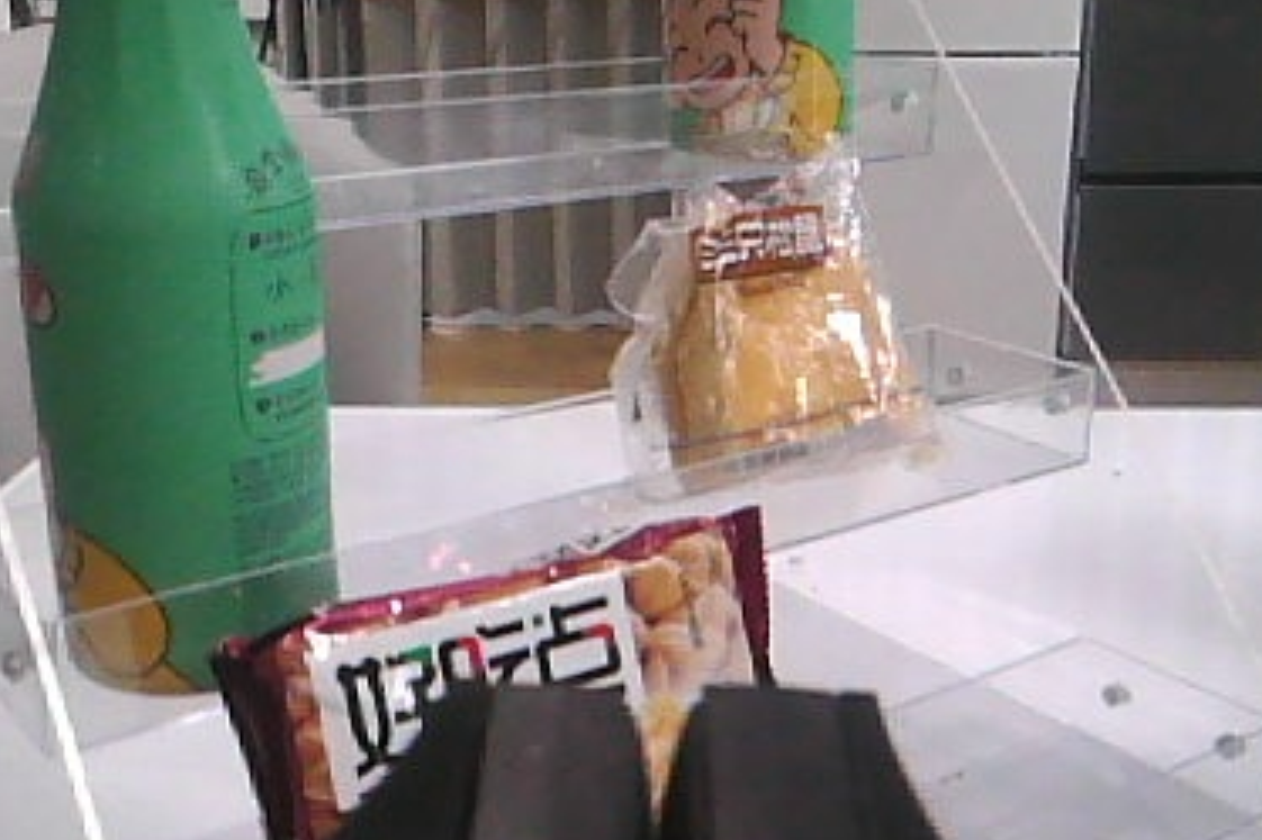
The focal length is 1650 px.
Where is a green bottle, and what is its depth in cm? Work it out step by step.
Pixel: (163, 183)
Endpoints: (19, 227), (311, 199)
Apparent span = √((311 - 19)² + (227 - 199)²) = 293 px
True span ≈ 6.2 cm
Distance = focal length × true span / apparent span = 1650 × 6.2 / 293 = 34.9 cm
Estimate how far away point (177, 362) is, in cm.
36.3
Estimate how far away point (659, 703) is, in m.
0.398
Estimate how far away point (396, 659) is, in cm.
36.1
